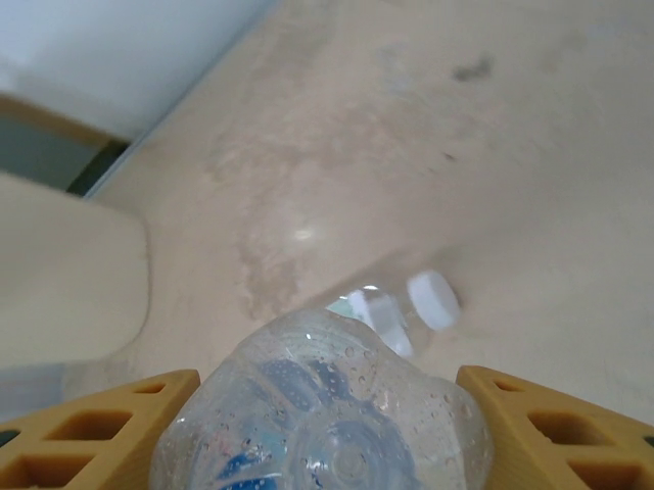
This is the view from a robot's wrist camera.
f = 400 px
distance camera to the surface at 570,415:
70 millimeters
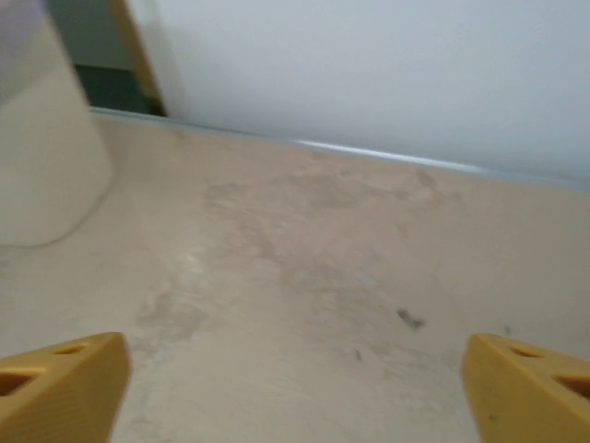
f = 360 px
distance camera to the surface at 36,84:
431 millimeters
